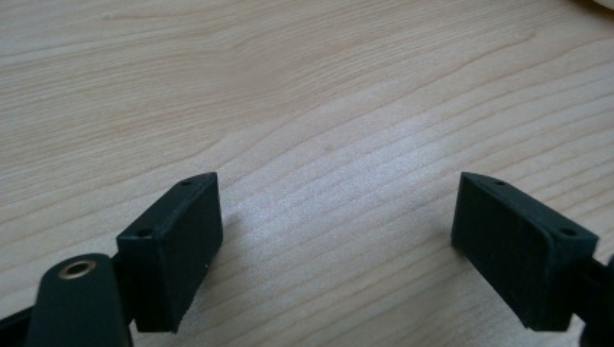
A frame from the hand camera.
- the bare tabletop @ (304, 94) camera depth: 5.2 inches.
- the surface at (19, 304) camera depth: 3.6 inches.
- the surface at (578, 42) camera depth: 5.9 inches.
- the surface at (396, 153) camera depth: 4.7 inches.
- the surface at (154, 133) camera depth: 4.9 inches.
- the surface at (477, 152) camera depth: 4.7 inches.
